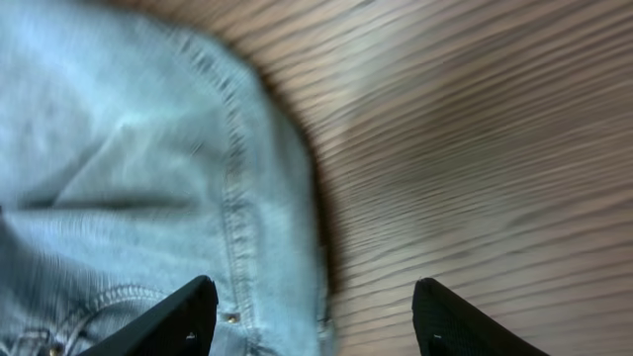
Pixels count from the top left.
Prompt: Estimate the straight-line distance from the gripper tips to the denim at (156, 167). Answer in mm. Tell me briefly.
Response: 159 millimetres away.

